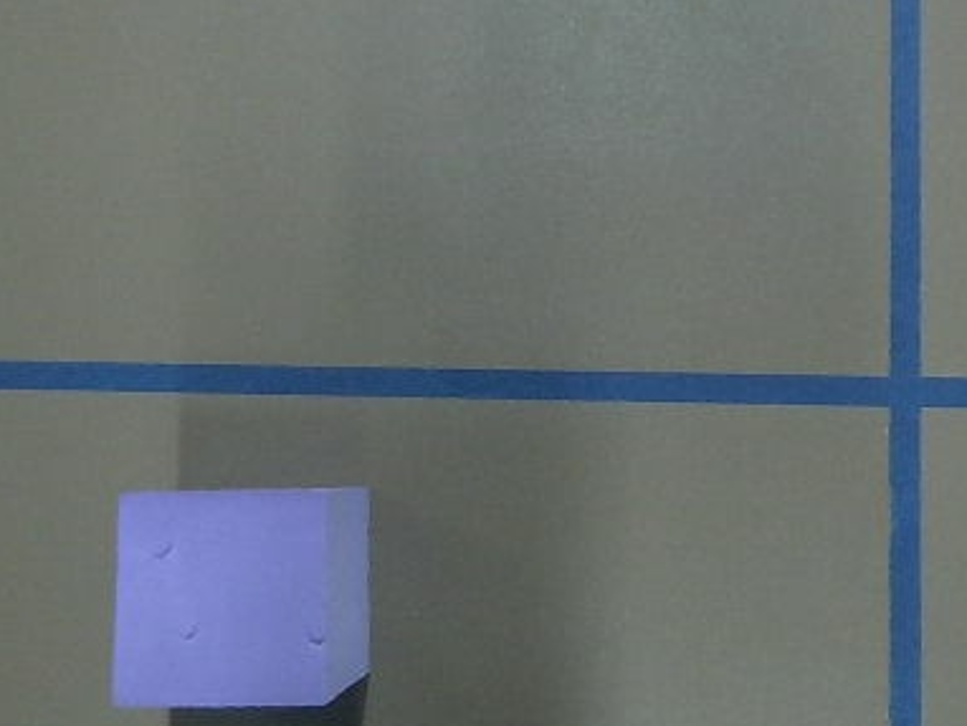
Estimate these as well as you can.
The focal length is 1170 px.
- Does the purple block fit in 20 cm of space side to side? Yes or no?
- yes
